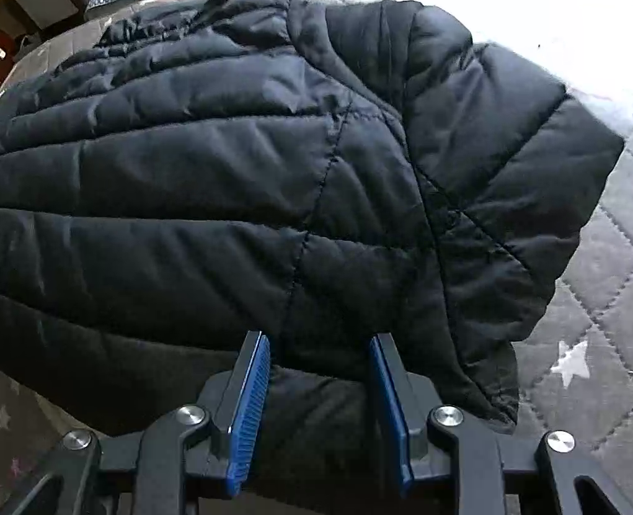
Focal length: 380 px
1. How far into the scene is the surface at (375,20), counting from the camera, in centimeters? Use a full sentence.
From the viewpoint of this photo, the surface at (375,20) is 13.2 centimeters away.
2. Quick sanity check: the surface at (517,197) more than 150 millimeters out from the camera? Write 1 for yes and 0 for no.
0
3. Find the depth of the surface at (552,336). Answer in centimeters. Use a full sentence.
The surface at (552,336) appears at a camera distance of 16.1 centimeters.
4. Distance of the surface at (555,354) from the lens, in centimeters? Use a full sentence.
Looking through the camera, the surface at (555,354) is about 15.9 centimeters away.
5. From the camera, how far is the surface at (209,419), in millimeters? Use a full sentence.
The camera is separated from the surface at (209,419) by 74 millimeters.
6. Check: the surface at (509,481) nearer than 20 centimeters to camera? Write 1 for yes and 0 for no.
1
